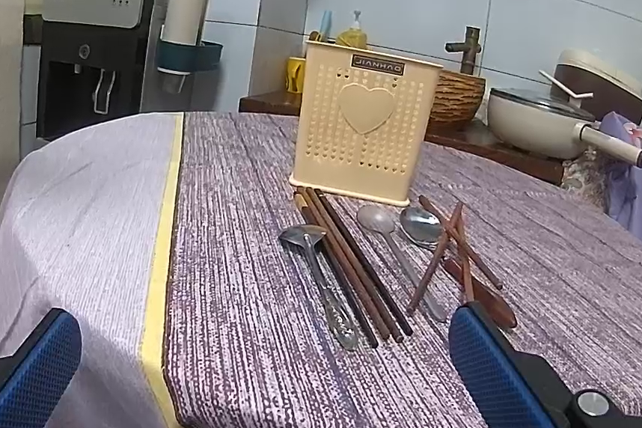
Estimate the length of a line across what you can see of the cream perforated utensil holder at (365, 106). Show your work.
Physical size ≈ 13.0 cm
Opposite edges: (301, 111), (423, 136)
Size in pixels = √((423 − 301)² + (136 − 111)²) = 125 px
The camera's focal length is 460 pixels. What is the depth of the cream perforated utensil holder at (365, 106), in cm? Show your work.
Depth = focal length × physical size ÷ size in pixels = 460 × 13.0 ÷ 125 = 47.8 cm
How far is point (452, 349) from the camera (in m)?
0.108
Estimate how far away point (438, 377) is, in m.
0.214
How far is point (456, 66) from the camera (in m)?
1.328
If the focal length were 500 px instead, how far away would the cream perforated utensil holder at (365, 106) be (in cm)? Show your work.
Depth = focal length × physical size ÷ size in pixels = 500 × 13.0 ÷ 125 = 52.0 cm
